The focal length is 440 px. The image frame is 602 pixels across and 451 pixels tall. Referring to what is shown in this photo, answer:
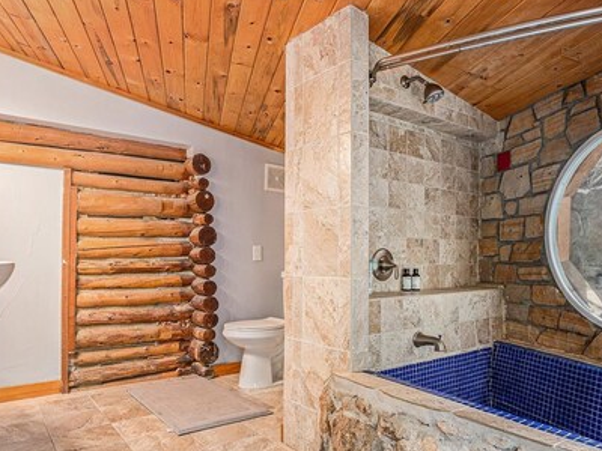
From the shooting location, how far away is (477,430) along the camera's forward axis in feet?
4.81

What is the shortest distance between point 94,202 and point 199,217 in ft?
2.79

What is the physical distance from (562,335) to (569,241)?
0.57m

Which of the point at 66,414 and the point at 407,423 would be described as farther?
the point at 66,414

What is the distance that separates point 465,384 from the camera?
2638mm

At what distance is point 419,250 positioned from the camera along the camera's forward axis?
2.76 meters

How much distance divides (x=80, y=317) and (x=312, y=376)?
2.19 m

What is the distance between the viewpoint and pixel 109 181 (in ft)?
12.2

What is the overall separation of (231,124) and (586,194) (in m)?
2.73

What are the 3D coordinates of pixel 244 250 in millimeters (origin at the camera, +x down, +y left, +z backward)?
(243, 534, -4191)

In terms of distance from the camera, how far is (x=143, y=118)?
377cm

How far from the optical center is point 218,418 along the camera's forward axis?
2.80 meters

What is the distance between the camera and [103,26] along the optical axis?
2.61 metres

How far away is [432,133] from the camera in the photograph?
2932mm

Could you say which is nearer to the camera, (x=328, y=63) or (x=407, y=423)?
(x=407, y=423)

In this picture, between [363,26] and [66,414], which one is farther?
[66,414]

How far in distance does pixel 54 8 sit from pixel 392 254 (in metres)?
2.31

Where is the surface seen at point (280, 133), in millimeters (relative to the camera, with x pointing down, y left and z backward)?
(-804, 179, -3977)

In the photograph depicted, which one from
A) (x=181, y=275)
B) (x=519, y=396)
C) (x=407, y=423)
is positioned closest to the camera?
(x=407, y=423)

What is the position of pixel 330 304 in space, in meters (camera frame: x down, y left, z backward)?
(0.40, -0.15, -2.21)

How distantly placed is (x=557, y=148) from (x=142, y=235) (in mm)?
3151

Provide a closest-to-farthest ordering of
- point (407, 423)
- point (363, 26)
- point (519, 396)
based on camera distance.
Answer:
point (407, 423)
point (363, 26)
point (519, 396)

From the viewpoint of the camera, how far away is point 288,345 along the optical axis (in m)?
2.47
